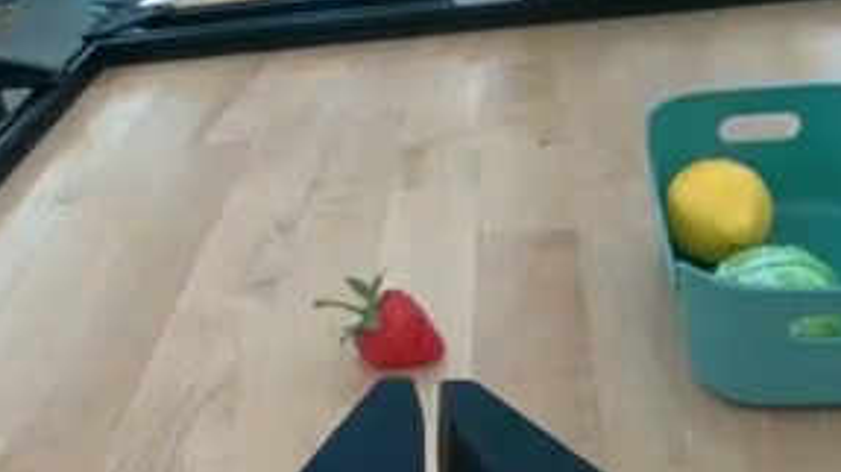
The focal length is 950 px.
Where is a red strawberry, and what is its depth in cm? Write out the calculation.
Location: (394, 338)
Endpoints: (347, 278), (412, 365)
Size in pixels = sqrt((412 - 347)**2 + (365 - 278)**2) = 109 px
Real size ~ 4.5 cm
Depth = focal length * real size / size in pixels = 950 * 4.5 / 109 = 39.2 cm
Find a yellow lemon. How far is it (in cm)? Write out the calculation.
Location: (722, 209)
Endpoints: (669, 228), (766, 186)
Size in pixels = sqrt((766 - 669)**2 + (228 - 186)**2) = 106 px
Real size ~ 4.2 cm
Depth = focal length * real size / size in pixels = 950 * 4.2 / 106 = 37.6 cm
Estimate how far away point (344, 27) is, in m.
0.70
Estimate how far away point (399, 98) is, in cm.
60.9
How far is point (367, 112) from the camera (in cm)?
59.9
